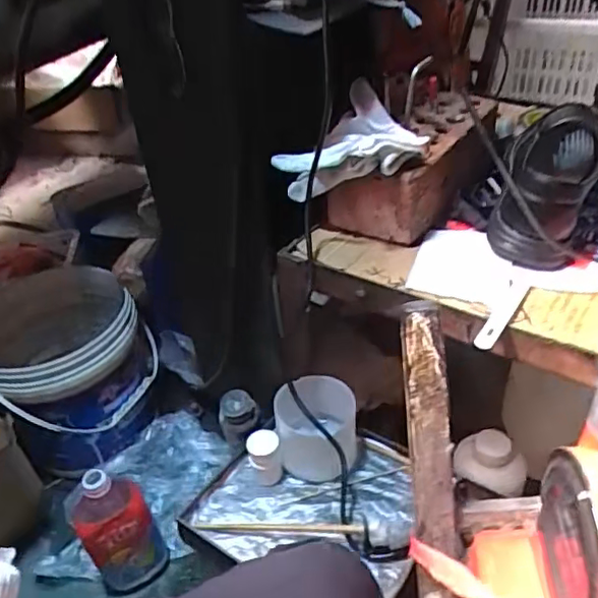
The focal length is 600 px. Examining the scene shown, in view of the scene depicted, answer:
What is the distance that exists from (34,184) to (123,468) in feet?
5.178

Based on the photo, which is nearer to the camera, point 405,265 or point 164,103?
point 405,265

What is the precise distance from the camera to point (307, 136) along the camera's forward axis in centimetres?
78.6

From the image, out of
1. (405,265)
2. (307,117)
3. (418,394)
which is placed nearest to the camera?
(418,394)

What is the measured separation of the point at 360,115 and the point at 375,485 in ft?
1.321

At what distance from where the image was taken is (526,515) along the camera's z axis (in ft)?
1.720

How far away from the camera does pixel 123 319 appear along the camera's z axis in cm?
94.8

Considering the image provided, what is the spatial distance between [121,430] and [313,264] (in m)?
0.560

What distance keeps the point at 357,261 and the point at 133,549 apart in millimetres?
525

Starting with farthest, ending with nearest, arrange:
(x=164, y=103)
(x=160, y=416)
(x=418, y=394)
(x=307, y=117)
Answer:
(x=160, y=416), (x=164, y=103), (x=307, y=117), (x=418, y=394)

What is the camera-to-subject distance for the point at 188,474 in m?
0.997

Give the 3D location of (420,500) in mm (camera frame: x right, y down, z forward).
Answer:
(104, 173, 513)

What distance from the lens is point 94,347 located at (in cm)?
92.8

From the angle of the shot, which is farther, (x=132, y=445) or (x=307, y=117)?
(x=132, y=445)

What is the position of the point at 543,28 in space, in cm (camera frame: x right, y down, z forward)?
(61.6, -68.0, 150.5)

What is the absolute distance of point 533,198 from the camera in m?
0.546

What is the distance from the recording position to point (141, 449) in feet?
3.343

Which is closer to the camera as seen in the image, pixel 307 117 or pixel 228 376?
pixel 307 117

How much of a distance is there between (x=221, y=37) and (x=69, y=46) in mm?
430

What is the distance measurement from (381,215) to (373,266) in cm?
5.7

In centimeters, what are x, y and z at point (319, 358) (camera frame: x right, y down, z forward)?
(3.6, 10.4, 104.2)

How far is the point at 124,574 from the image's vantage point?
2.775ft

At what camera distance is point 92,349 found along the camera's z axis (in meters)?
0.926
